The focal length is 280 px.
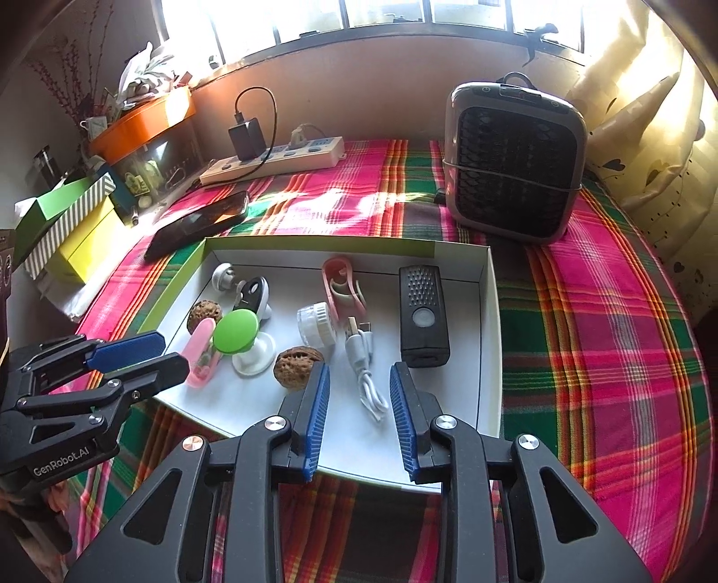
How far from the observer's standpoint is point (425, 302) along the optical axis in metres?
0.160

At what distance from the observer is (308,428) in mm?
78

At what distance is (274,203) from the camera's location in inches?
12.18

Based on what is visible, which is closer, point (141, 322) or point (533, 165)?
point (533, 165)

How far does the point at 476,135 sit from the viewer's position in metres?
0.164

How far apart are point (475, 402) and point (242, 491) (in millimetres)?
128

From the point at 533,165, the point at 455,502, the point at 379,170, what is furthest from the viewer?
the point at 379,170

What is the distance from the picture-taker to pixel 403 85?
360mm

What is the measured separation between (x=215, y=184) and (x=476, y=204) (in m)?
0.419

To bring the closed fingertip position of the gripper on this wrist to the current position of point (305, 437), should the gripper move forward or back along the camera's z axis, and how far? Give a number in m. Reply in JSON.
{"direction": "back", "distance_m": 0.055}

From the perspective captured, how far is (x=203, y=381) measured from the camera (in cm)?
16.4

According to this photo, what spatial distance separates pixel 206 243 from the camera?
22.7 cm

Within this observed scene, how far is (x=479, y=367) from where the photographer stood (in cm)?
15.0

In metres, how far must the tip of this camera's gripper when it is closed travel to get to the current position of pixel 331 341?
0.041

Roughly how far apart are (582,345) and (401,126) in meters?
0.446

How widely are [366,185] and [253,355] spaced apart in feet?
0.778

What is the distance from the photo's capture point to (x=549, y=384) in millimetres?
136

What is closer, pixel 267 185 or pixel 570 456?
pixel 570 456

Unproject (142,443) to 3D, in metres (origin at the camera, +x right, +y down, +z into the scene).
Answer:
(-0.165, 0.110, 0.142)

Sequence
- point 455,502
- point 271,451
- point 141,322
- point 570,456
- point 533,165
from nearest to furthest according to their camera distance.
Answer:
1. point 455,502
2. point 271,451
3. point 570,456
4. point 533,165
5. point 141,322

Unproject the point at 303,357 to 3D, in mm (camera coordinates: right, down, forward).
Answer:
(-29, 31, 148)

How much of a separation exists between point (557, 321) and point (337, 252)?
0.172m

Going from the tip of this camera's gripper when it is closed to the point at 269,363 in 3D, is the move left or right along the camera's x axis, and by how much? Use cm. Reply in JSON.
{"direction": "left", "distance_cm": 5.9}

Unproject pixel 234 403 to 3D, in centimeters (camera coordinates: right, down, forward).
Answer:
(-7.9, 6.6, 15.8)

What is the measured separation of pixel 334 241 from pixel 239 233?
14.8 centimetres

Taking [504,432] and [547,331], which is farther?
[547,331]

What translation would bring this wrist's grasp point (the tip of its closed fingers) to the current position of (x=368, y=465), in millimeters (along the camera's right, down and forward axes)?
(5, 50, -3)
